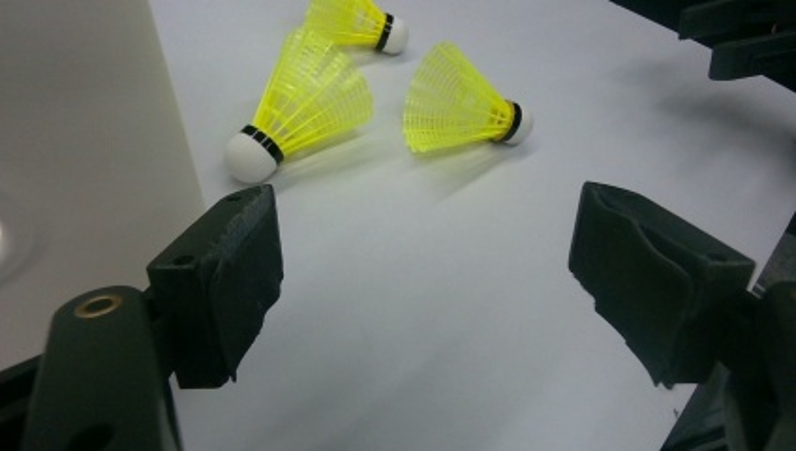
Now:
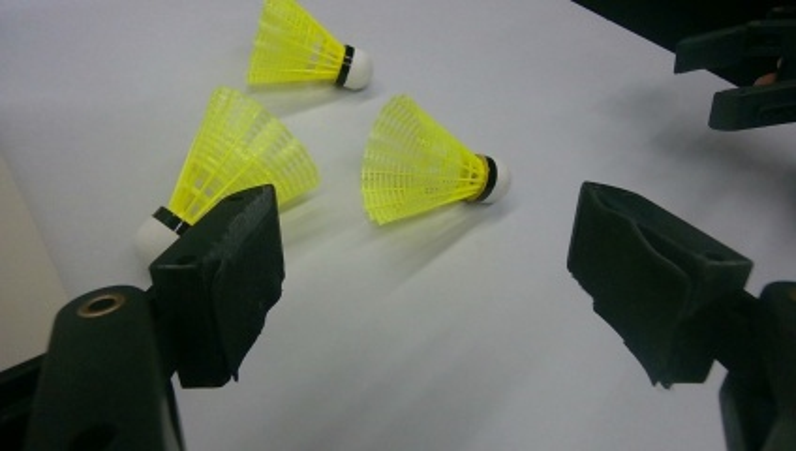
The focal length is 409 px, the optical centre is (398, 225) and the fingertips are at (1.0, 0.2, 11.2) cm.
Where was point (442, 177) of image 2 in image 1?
[474, 116]
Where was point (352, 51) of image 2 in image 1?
[391, 18]
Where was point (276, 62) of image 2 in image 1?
[328, 25]
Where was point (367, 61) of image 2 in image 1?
[403, 28]
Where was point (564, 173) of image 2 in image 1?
[579, 126]
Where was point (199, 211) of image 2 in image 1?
[279, 127]
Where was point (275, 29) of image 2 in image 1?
out of view
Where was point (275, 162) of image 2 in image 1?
[341, 90]
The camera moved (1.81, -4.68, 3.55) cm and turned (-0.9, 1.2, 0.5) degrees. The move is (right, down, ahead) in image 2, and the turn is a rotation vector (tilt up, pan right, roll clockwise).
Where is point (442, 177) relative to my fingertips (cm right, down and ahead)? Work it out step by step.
Match in image 1: (474, 116)
Lens distortion: small
With the camera's turn undone = (474, 116) rotated by (0.9, -1.2, -0.5) degrees = (464, 109)
Disparity in y = 109 - 177 = -68 px
Pixels from centre = 109 - 225 = -116 px
Depth = (focal length × move down - pixels from centre × move ahead) / disparity = (409 × (-4.68) - (-116) × 3.55) / (-68) = (-1914.12 - (-411.8)) / (-68) = -1502.32 / (-68) = 22.1 cm
Right of the camera = (x - centre x) × depth / focal length = (442 - 398) × 22.1 / 409 = 2.4 cm
Down from the camera = (y - centre y) × depth / focal length = (177 - 225) × 22.1 / 409 = -2.6 cm
Offset = (right, down, depth) - fingertips = (2.4, -2.6, 22.1) - (1.0, 0.2, 11.2) = (1.4, -2.8, 10.9) cm
Would the fingertips close on that exact spot? no
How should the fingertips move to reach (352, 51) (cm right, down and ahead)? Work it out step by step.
Match in image 1: (391, 18)
Lens distortion: small
With the camera's turn undone = (391, 18) rotated by (0.9, -1.2, -0.5) degrees = (380, 10)
Disparity in y = 10 - 51 = -41 px
Pixels from centre = 10 - 225 = -215 px
Depth = (focal length × move down - pixels from centre × move ahead) / disparity = (409 × (-4.68) - (-215) × 3.55) / (-41) = (-1914.12 - (-763.25)) / (-41) = -1150.87 / (-41) = 28.1 cm
Right of the camera = (x - centre x) × depth / focal length = (352 - 398) × 28.1 / 409 = -3.2 cm
Down from the camera = (y - centre y) × depth / focal length = (51 - 225) × 28.1 / 409 = -12.0 cm
Offset = (right, down, depth) - fingertips = (-3.2, -12.0, 28.1) - (1.0, 0.2, 11.2) = (-4.2, -12.2, 16.9) cm
Would the fingertips close on that exact spot? no
